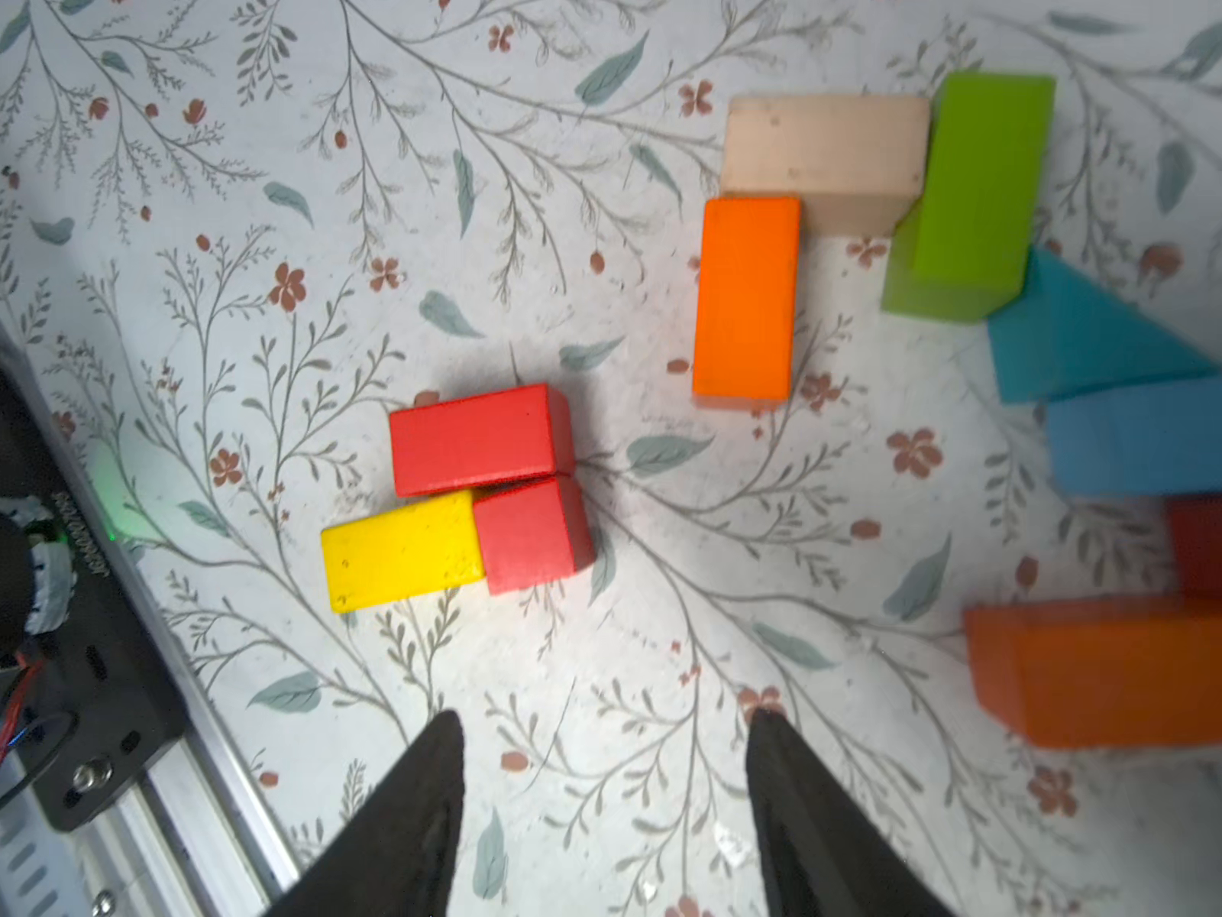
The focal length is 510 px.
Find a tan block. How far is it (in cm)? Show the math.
Pixel: (836, 150)
Edge pixels: (724, 162), (924, 167)
Size in the image = sqrt((924 - 724)^2 + (167 - 162)^2) = 200 px
True size: about 5.9 cm
Depth = focal length * true size / size in the image = 510 * 5.9 / 200 = 15.0 cm
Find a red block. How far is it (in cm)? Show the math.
Pixel: (500, 437)
Edge pixels: (474, 397), (487, 485)
Size in the image = sqrt((487 - 474)^2 + (485 - 397)^2) = 89 px
True size: about 2.8 cm
Depth = focal length * true size / size in the image = 510 * 2.8 / 89 = 16.0 cm
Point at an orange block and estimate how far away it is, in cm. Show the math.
Pixel: (750, 231)
Edge pixels: (739, 406), (752, 199)
Size in the image = sqrt((752 - 739)^2 + (406 - 199)^2) = 207 px
True size: about 6.1 cm
Depth = focal length * true size / size in the image = 510 * 6.1 / 207 = 15.0 cm
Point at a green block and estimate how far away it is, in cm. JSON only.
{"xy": [958, 253], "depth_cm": 14.8}
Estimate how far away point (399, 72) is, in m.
0.219
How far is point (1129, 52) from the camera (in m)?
0.171
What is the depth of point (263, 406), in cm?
21.9
